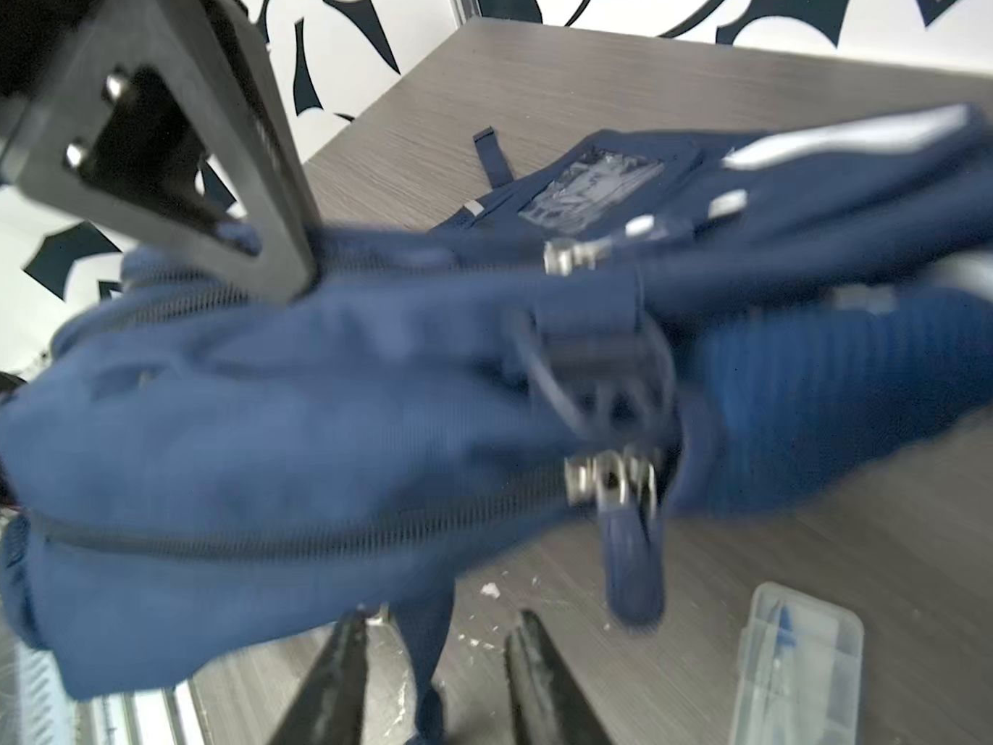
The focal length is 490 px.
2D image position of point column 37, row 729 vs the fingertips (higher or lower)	lower
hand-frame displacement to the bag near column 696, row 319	7 cm to the right, then 4 cm up, then 6 cm forward
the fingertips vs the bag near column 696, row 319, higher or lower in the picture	lower
